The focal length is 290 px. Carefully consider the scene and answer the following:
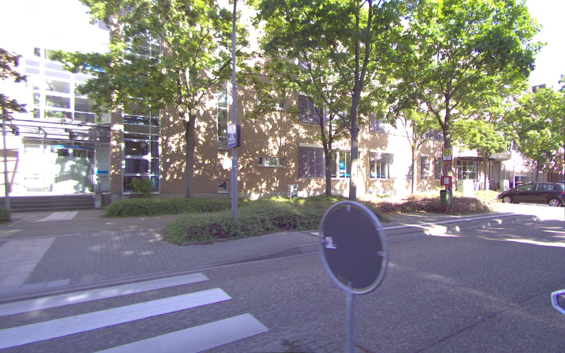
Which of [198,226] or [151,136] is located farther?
[151,136]

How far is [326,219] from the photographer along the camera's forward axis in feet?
30.7

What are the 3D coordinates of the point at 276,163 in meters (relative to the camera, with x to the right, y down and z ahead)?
(-0.60, -1.03, 20.77)

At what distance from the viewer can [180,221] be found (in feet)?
25.0

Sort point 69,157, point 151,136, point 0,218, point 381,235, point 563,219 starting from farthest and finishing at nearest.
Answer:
point 151,136 → point 69,157 → point 563,219 → point 0,218 → point 381,235

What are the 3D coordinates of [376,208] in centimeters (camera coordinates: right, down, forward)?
(349, 109, 1106)

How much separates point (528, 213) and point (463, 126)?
874 centimetres

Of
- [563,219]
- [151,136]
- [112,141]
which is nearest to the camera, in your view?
[563,219]

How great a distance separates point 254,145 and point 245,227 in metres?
12.4

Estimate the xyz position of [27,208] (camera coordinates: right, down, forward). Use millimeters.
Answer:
(-11319, 1261, 12743)

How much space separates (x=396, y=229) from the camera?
8.55 m

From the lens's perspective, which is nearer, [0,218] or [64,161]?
[0,218]

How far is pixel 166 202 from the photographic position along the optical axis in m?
12.1

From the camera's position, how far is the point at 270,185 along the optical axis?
66.9 ft

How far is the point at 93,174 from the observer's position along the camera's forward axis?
19010 mm

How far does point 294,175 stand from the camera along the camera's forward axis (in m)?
21.4

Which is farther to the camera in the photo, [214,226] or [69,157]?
[69,157]

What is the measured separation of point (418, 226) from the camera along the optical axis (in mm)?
9035

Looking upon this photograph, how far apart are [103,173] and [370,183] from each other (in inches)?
819

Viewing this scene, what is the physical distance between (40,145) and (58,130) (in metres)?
1.37

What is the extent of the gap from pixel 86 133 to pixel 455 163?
117ft

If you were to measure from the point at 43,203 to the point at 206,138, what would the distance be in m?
8.30

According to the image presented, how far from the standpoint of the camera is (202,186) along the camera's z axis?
57.0 ft
